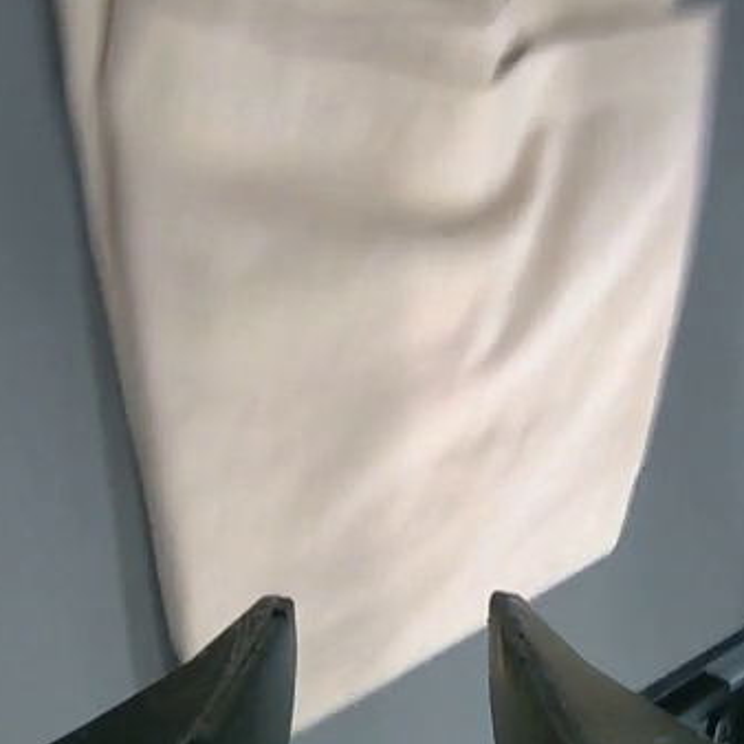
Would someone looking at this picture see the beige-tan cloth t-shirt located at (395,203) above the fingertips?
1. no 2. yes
2. yes

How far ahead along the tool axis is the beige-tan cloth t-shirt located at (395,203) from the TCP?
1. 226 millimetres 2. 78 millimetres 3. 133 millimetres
3. 133 millimetres

